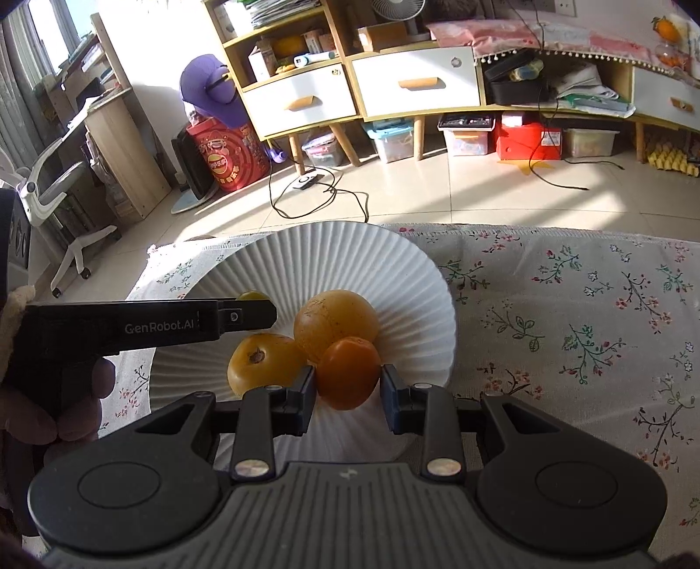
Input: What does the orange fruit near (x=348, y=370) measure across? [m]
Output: 0.025 meters
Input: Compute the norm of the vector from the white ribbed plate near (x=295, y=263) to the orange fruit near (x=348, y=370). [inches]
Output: 5.6 inches
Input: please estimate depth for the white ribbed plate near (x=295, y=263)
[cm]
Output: 25.5 centimeters
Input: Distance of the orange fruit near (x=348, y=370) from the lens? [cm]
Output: 13.0 centimeters
